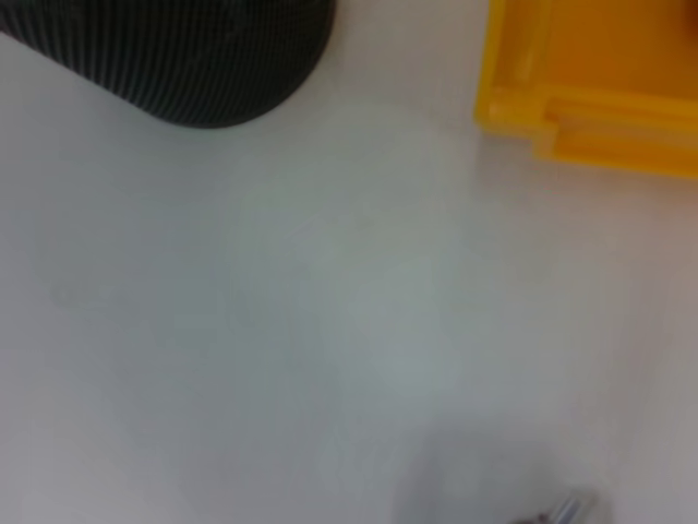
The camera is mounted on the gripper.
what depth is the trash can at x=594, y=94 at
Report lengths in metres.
It's about 0.135 metres away.
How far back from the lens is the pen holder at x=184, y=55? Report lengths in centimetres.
Depth: 15.1 centimetres.
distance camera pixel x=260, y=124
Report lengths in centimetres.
It's 20.7 centimetres away.
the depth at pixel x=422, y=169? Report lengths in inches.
Looks like 7.9 inches.
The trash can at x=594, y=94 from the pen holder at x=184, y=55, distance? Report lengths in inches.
About 3.5 inches apart.
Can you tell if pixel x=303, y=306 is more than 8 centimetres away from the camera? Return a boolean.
true
